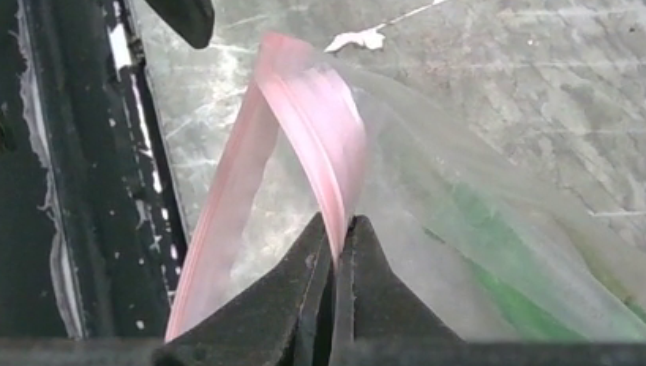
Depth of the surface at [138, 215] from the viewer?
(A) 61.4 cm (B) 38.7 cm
B
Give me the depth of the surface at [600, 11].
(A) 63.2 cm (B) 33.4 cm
B
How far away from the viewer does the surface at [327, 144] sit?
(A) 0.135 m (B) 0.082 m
A
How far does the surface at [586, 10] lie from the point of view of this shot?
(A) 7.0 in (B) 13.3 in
B
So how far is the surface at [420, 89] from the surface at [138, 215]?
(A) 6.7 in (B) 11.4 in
A
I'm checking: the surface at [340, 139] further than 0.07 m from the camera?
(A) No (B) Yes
B
